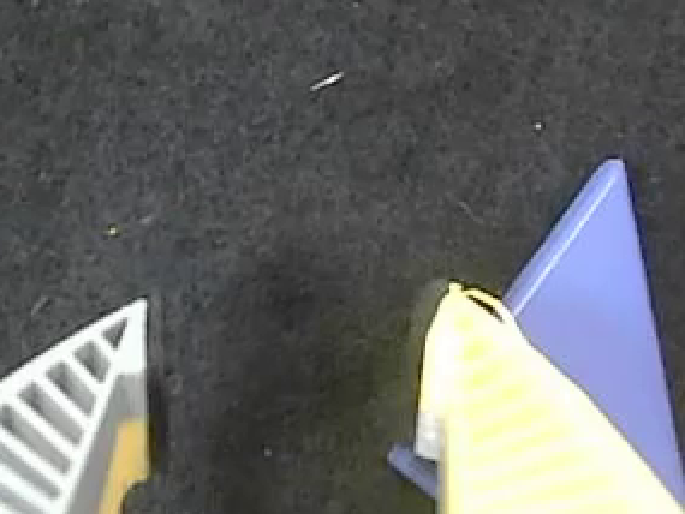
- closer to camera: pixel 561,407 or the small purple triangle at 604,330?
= pixel 561,407
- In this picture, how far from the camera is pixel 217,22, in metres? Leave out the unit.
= 0.147
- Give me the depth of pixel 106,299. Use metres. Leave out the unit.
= 0.143
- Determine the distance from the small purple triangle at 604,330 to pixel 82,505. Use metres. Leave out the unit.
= 0.074
